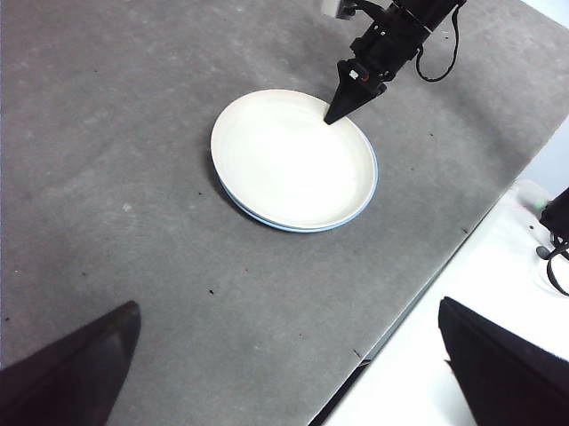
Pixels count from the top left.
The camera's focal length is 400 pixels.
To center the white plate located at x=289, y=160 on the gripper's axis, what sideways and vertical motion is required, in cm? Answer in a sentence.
Shift 0.3 centimetres to the left and 4.4 centimetres down.

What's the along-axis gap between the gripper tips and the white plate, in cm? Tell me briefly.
Close to 39.6 centimetres.

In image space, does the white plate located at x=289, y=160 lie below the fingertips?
No.

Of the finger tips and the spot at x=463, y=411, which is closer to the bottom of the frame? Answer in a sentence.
The spot at x=463, y=411 is nearer the bottom of the frame than the finger tips.

